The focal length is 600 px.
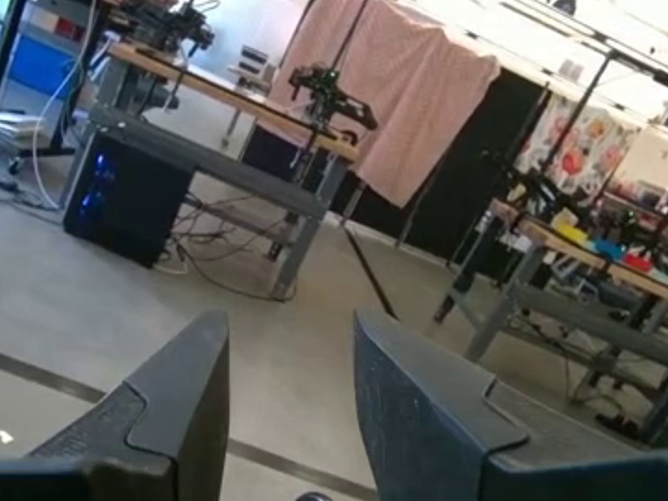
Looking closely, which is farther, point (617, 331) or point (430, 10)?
point (430, 10)

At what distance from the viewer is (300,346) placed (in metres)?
2.732

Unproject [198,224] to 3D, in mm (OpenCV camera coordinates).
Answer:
(-821, -156, 3546)

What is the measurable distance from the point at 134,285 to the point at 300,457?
1.072 m

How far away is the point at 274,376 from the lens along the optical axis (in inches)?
93.79

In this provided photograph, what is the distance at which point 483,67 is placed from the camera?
5.080m

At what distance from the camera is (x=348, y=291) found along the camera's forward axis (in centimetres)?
379.7

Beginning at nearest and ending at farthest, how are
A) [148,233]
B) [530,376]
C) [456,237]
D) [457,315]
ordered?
[148,233]
[530,376]
[457,315]
[456,237]

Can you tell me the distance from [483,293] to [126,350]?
2.710 metres

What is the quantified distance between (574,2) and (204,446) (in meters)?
6.039

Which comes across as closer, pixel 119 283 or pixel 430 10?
pixel 119 283

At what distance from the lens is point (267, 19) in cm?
459.9

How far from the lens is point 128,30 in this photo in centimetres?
291.5

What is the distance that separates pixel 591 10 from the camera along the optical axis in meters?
5.432

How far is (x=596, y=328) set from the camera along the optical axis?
3472mm

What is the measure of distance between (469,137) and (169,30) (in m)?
3.140

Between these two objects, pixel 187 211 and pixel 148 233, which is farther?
pixel 187 211

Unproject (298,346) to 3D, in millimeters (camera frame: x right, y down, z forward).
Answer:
(-169, 433, 2731)

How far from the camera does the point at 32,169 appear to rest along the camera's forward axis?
10.454 feet

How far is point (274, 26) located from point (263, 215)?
183.3 centimetres

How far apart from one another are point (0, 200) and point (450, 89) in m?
3.712

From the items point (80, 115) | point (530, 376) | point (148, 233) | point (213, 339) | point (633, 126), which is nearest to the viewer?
point (213, 339)

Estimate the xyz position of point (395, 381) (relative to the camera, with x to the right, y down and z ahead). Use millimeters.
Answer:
(8, 18, 86)
